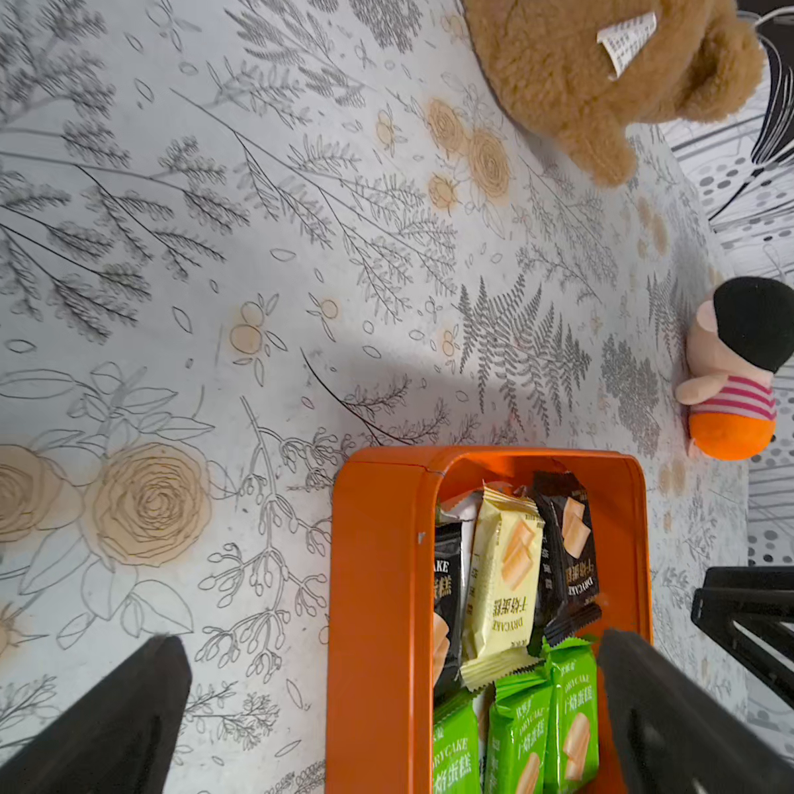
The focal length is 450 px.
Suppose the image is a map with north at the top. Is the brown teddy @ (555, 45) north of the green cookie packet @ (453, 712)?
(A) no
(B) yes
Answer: B
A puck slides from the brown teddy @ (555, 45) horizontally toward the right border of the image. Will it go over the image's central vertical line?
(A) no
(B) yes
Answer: A
